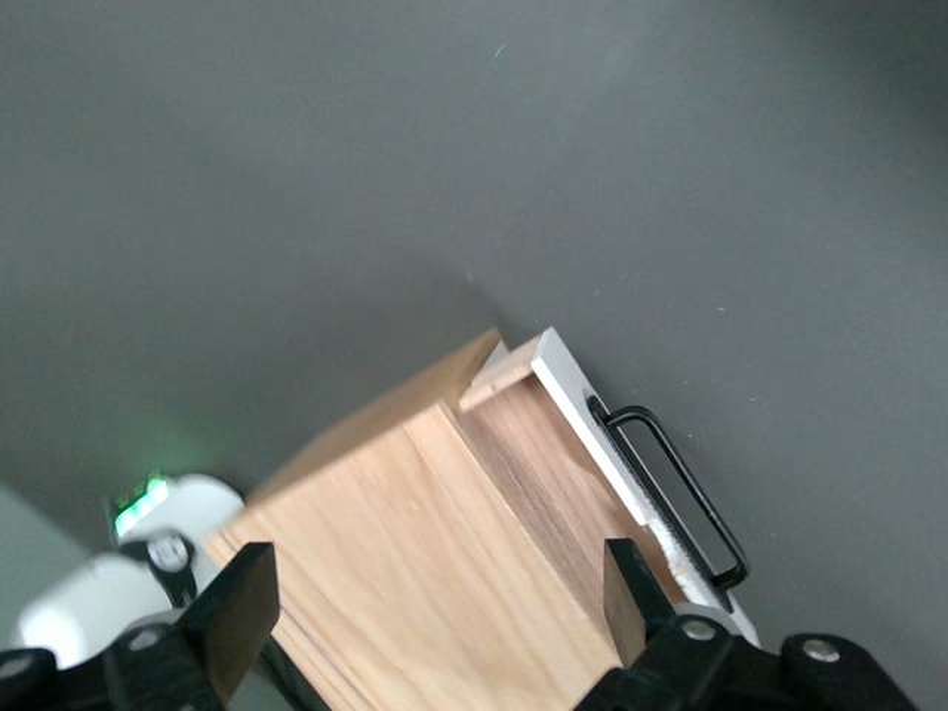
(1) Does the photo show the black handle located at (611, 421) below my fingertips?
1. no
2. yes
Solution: 1.
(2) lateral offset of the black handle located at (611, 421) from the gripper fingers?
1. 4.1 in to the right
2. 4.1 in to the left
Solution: 1.
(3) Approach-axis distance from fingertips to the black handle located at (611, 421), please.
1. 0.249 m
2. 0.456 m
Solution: 1.
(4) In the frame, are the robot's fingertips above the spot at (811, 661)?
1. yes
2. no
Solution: 1.
